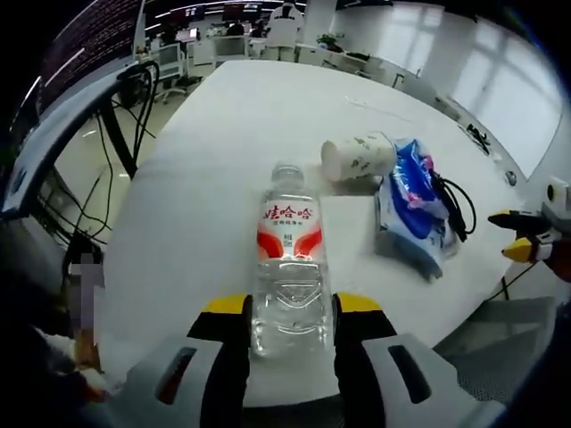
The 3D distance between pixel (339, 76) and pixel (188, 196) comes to 875 mm.
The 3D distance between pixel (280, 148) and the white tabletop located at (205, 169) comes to 114 mm.
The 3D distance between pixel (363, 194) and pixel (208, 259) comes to 203 mm.
